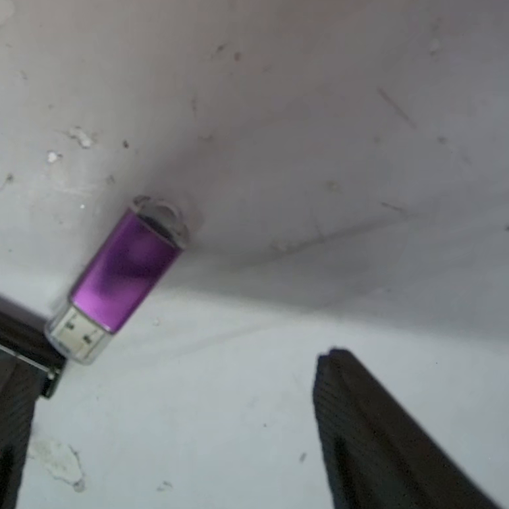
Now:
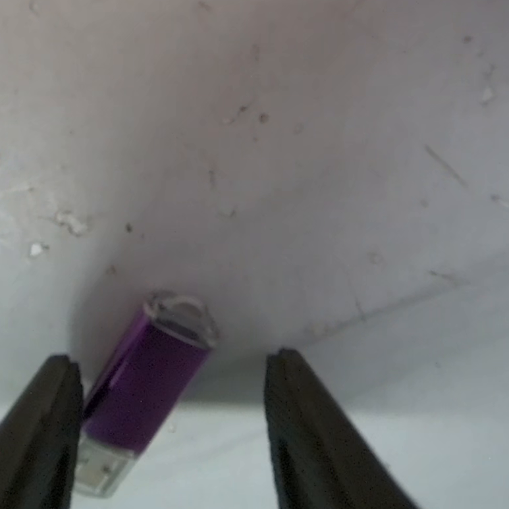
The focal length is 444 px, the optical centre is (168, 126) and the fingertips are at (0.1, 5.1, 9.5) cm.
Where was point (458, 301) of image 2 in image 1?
[408, 232]
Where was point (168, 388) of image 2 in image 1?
[144, 275]
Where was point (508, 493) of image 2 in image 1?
[457, 417]
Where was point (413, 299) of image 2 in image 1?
[367, 227]
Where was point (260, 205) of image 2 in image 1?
[234, 132]
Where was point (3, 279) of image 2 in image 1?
[26, 180]
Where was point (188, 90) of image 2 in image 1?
[176, 30]
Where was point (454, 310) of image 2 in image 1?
[405, 240]
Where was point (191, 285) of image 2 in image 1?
[172, 196]
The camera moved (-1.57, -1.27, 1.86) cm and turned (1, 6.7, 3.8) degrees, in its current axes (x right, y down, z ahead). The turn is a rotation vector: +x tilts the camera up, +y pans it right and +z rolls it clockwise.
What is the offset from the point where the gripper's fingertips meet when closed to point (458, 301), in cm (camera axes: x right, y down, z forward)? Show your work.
Match in image 1: (408, 232)
Lens distortion: small
With the camera's turn undone = (408, 232) rotated by (-1, -6.7, -3.8) degrees = (352, 221)
Parallax in x = 352 − 458 = -106 px
Pixels from centre = 352 − 168 = 184 px
Depth = (focal length × move right − pixels from centre × move ahead) ÷ parallax = (444 × (-1.57) − 184 × 1.86) ÷ (-106) = (-697.08 − 342.24) ÷ (-106) = -1039.32 ÷ (-106) = 9.8 cm
Right of the camera ≈ 6.4 cm
Down from the camera ≈ 3.6 cm
Offset = (right, down, depth) − fingertips = (6.4, 3.6, 9.8) − (0.1, 5.1, 9.5) = (6.3, -1.5, 0.3) cm
If I closed now, would that point be between the fingertips? no
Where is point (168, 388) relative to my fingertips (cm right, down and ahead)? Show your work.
Match in image 1: (144, 275)
Lens distortion: small
With the camera's turn undone = (144, 275) rotated by (-1, -6.7, -3.8) degrees = (102, 289)
Parallax in y = 289 − 388 = -99 px
Pixels from centre = 289 − 126 = 163 px
Depth = (focal length × move down − pixels from centre × move ahead) ÷ parallax = (444 × (-1.27) − 163 × 1.86) ÷ (-99) = (-563.88 − 303.18) ÷ (-99) = -867.06 ÷ (-99) = 8.8 cm
Right of the camera ≈ 0.0 cm
Down from the camera ≈ 4.8 cm
Offset = (right, down, depth) − fingertips = (0.0, 4.8, 8.8) − (0.1, 5.1, 9.5) = (-0.1, -0.3, -0.7) cm
If I closed now, would that point be between the fingertips? yes
